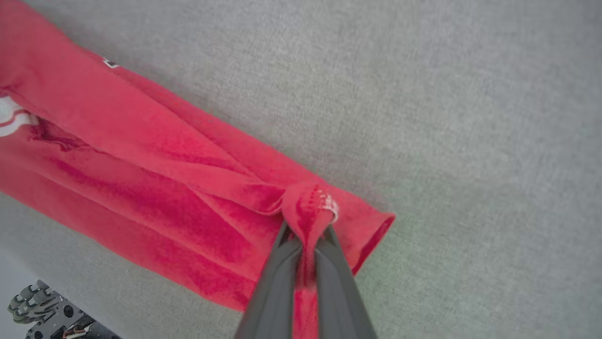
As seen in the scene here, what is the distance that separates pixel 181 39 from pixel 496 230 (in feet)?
0.85

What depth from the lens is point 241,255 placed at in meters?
0.15

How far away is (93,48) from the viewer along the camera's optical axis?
18.9cm

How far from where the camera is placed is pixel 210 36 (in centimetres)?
17.4

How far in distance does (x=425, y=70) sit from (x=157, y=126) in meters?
0.18

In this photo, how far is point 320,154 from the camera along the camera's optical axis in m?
0.16

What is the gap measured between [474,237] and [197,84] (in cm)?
21.8

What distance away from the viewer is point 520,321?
0.14 meters

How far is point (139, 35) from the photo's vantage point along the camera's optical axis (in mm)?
182

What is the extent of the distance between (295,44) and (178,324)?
23.5 centimetres

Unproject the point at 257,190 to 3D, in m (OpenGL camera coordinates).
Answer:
(-0.024, -0.013, -0.135)

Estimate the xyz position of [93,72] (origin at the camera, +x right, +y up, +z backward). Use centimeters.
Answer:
(-14.8, 6.8, -16.0)

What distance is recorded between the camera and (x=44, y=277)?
216mm

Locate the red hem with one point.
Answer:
[307, 206]

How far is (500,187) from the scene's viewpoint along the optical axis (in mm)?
146

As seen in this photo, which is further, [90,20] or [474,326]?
[90,20]
